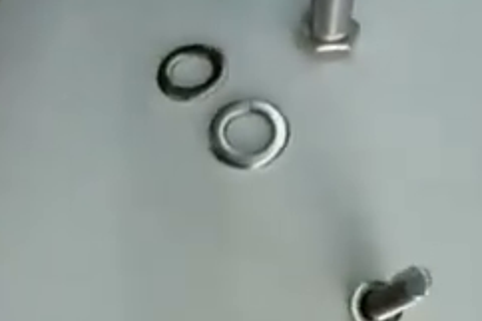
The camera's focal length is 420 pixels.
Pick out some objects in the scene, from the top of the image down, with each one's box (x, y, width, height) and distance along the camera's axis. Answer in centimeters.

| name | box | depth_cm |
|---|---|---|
| silver metal washer | [157, 44, 68, 58] | 19.9 |
| silver metal washer | [209, 100, 80, 69] | 18.1 |

